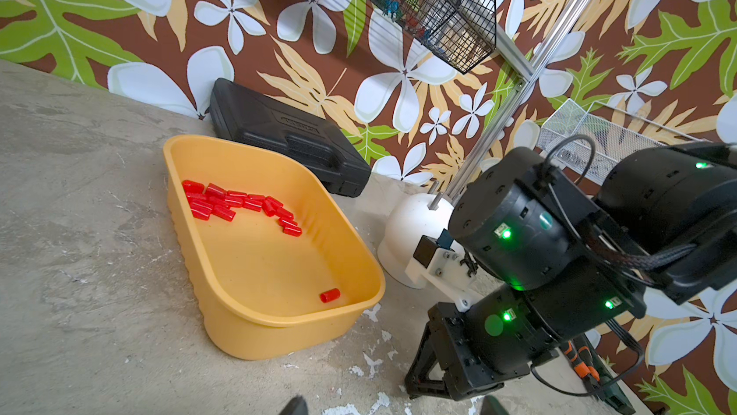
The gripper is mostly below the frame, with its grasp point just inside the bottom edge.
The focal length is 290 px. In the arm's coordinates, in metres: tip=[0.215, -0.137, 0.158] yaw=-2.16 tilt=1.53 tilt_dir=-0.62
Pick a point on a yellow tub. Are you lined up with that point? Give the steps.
Yellow tub: at (261, 274)
Spot straight below the gripper: below the image
Offset right in the image: about -0.079 m
Offset up in the image: about 0.196 m
Image right, in the arm's axes = (cos(yaw), sin(yaw)) = (cos(-2.16), sin(-2.16)) = (-0.556, -0.831)
Image up, in the arm's axes = (-sin(yaw), cos(yaw)) = (0.831, -0.556)
Move = offset right * image right + offset up * image up = -0.079 * (-0.556, -0.831) + 0.196 * (0.831, -0.556) = (0.207, -0.043) m
New position = tip + move = (0.215, -0.137) + (0.207, -0.043) = (0.422, -0.180) m
Length of the move = sqrt(0.207^2 + (-0.043)^2) = 0.211 m
Lined up (within 0.02 m)? 0.211 >= 0.02, so no
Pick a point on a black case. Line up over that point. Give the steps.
Black case: at (252, 118)
Spot straight below the gripper: below the image
Offset right in the image: about -0.192 m
Offset up in the image: about 0.397 m
Image right, in the arm's axes = (cos(yaw), sin(yaw)) = (cos(-2.16), sin(-2.16)) = (-0.556, -0.831)
Image up, in the arm's axes = (-sin(yaw), cos(yaw)) = (0.831, -0.556)
Move = offset right * image right + offset up * image up = -0.192 * (-0.556, -0.831) + 0.397 * (0.831, -0.556) = (0.437, -0.061) m
New position = tip + move = (0.215, -0.137) + (0.437, -0.061) = (0.652, -0.198) m
Length of the move = sqrt(0.437^2 + (-0.061)^2) = 0.441 m
Lined up before the move (within 0.02 m)? 0.441 >= 0.02, so no
